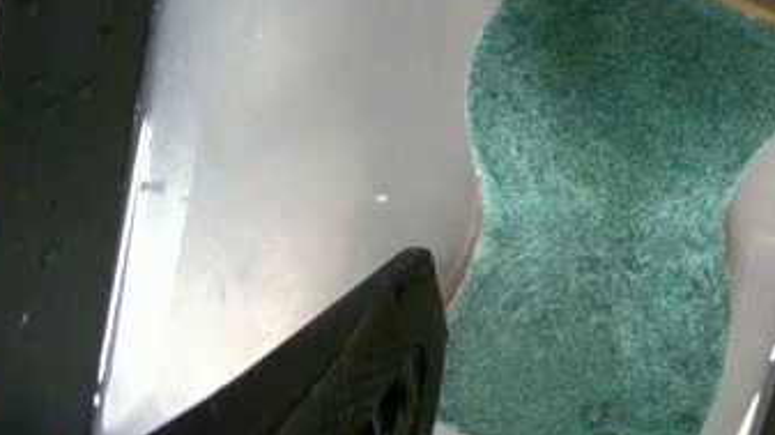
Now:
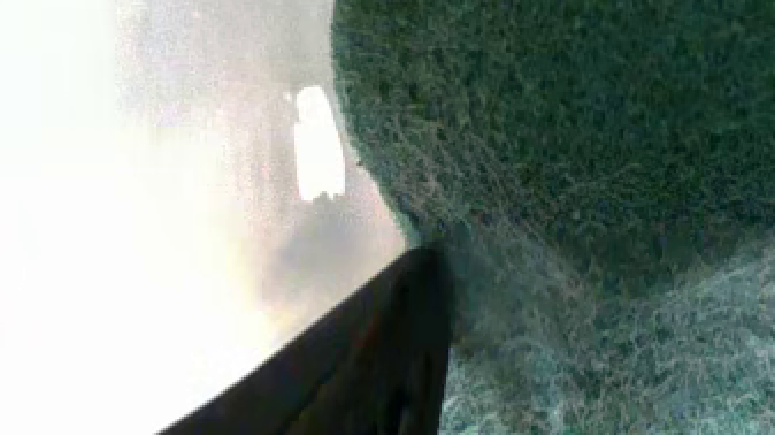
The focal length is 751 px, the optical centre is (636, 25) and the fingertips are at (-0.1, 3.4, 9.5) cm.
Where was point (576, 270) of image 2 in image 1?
[591, 192]
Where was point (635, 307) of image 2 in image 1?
[623, 214]
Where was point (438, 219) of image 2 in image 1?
[511, 175]
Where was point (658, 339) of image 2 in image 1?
[635, 241]
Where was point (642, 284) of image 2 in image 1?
[627, 200]
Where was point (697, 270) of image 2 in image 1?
[656, 195]
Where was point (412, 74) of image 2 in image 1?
[510, 87]
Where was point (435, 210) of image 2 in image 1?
[511, 169]
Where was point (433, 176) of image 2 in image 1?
[514, 147]
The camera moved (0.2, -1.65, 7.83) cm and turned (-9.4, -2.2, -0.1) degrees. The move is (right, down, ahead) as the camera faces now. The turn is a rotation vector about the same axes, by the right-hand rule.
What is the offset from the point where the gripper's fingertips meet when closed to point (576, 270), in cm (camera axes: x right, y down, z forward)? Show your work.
In image 1: (591, 192)
Lens distortion: small
Without the rotation = (591, 192) rotated by (9.4, 2.2, 0.1) degrees = (620, 66)
Disparity in y = 66 − 270 = -204 px
Pixels from centre = 66 − 25 = 41 px
Depth = (focal length × move down − pixels from centre × move ahead) / disparity = (751 × (-1.65) − 41 × 7.83) / (-204) = (-1239.15 − 321.03) / (-204) = -1560.18 / (-204) = 7.6 cm
Right of the camera = (x − centre x) × depth / focal length = (576 − 636) × 7.6 / 751 = -0.6 cm
Down from the camera = (y − centre y) × depth / focal length = (270 − 25) × 7.6 / 751 = 2.5 cm
Offset = (right, down, depth) − fingertips = (-0.6, 2.5, 7.6) − (-0.1, 3.4, 9.5) = (-0.5, -0.9, -1.9) cm
Is that point where the fingertips would close? maybe
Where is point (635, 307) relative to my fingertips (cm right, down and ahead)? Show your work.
In image 1: (623, 214)
Lens distortion: small
Without the rotation = (623, 214) rotated by (9.4, 2.2, 0.1) degrees = (652, 87)
Disparity in y = 87 − 307 = -220 px
Pixels from centre = 87 − 25 = 62 px
Depth = (focal length × move down − pixels from centre × move ahead) / disparity = (751 × (-1.65) − 62 × 7.83) / (-220) = (-1239.15 − 485.46) / (-220) = -1724.61 / (-220) = 7.8 cm
Right of the camera = (x − centre x) × depth / focal length = (635 − 636) × 7.8 / 751 = 0.0 cm
Down from the camera = (y − centre y) × depth / focal length = (307 − 25) × 7.8 / 751 = 2.9 cm
Offset = (right, down, depth) − fingertips = (0.0, 2.9, 7.8) − (-0.1, 3.4, 9.5) = (0.1, -0.5, -1.7) cm
Is that point where the fingertips would close? maybe
